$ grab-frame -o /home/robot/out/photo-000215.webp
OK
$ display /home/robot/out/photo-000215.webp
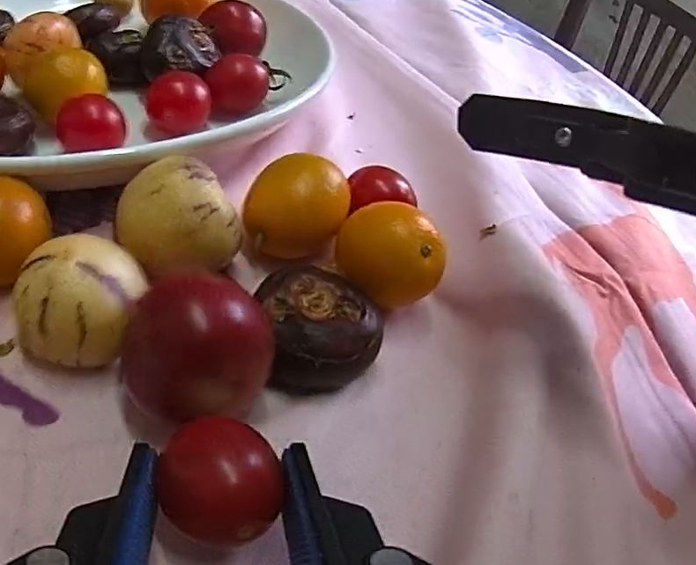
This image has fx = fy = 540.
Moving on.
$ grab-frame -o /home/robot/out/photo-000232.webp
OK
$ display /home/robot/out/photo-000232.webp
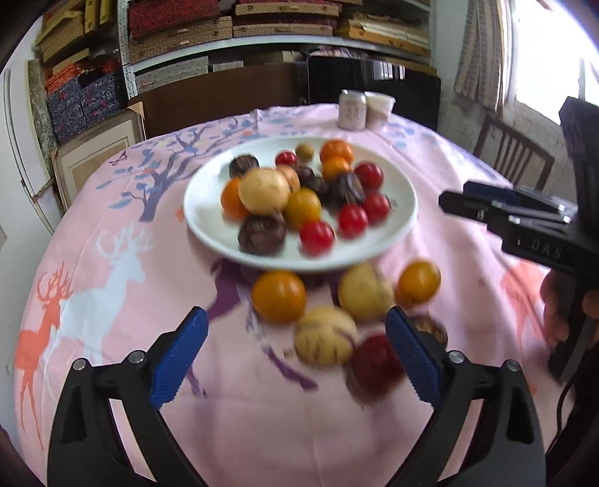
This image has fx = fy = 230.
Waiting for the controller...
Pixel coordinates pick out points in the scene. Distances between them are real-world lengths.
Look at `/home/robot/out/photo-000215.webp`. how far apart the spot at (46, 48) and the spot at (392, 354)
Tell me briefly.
Just about 0.200 m.
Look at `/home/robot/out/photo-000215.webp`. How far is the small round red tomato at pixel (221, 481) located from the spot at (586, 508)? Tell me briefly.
0.112 m
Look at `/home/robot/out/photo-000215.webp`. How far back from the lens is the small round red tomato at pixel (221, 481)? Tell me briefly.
Roughly 0.102 m from the viewpoint.
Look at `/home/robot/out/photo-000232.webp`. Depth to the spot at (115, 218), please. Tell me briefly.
Around 0.254 m.
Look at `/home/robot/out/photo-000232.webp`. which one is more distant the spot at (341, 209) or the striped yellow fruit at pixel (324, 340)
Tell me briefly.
The spot at (341, 209), by depth.
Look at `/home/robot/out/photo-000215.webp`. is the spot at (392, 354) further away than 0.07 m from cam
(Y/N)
Y
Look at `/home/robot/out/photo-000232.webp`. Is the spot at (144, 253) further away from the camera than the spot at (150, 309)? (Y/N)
Y
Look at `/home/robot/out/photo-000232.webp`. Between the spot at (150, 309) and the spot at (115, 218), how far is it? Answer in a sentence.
I'd say 0.185 m.
